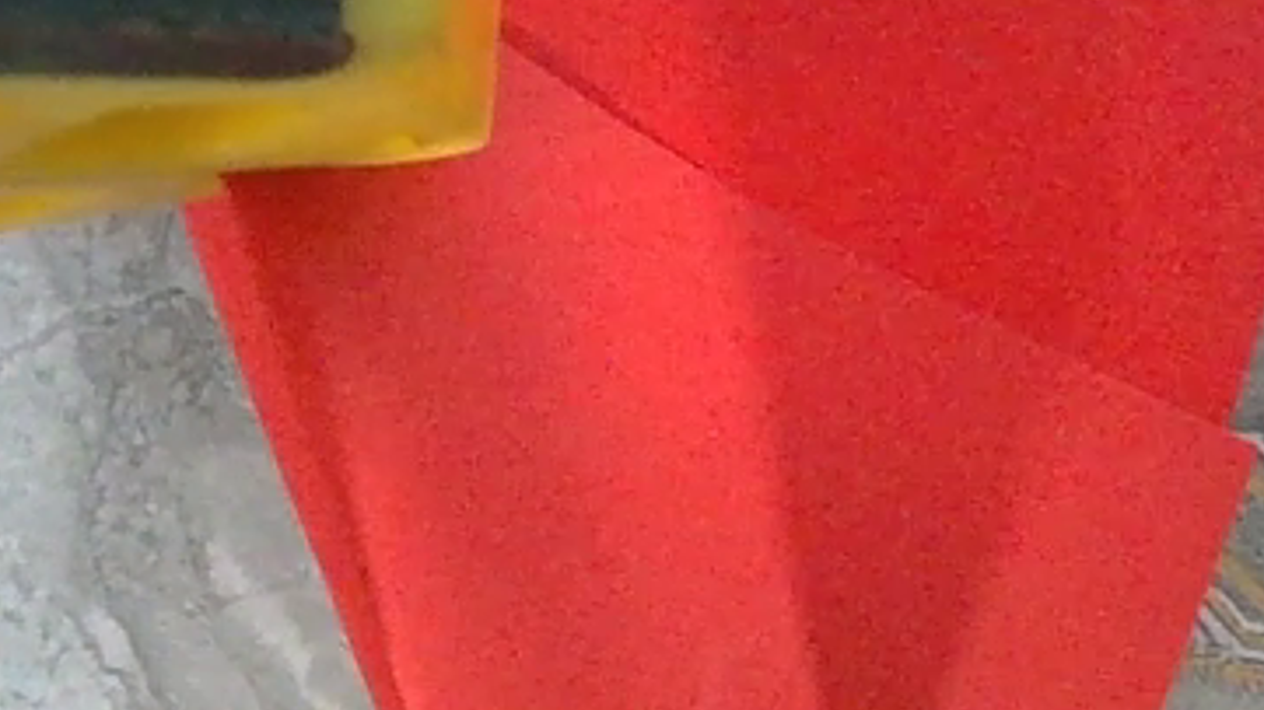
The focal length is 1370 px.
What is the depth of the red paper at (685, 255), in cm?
10.7
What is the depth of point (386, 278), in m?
0.101
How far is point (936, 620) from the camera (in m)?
0.102
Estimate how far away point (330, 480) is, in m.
0.101
